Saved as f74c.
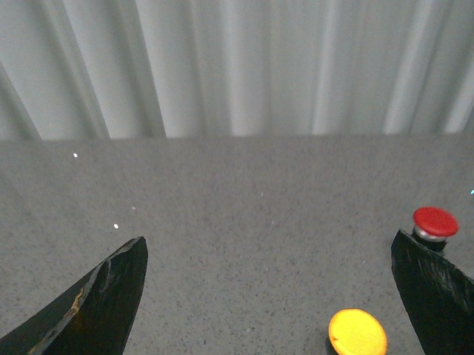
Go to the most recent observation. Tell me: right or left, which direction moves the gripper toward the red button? right
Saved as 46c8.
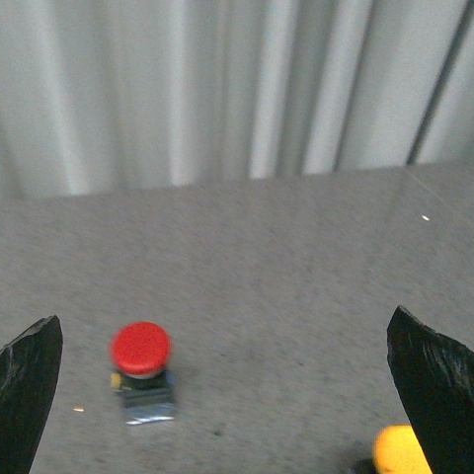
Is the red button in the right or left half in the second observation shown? left
